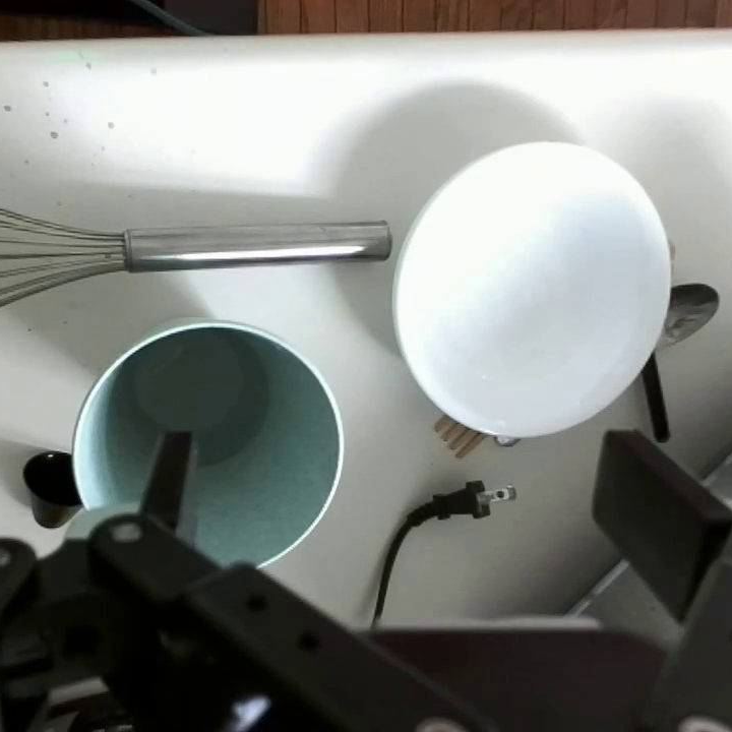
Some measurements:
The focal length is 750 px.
- Teleop here, how wide is the white dish so I can set the jaws?
Options: 8.8cm | 21.3cm | 13.7cm | 33.1cm
- 13.7cm
- how far away is the counter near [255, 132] from the whisk near [148, 251]
Options: 7.8cm | 24.5cm | 13.8cm
- 7.8cm
- Which of the plug and the counter is at the front, depth-wise?
Options: the plug | the counter
- the counter
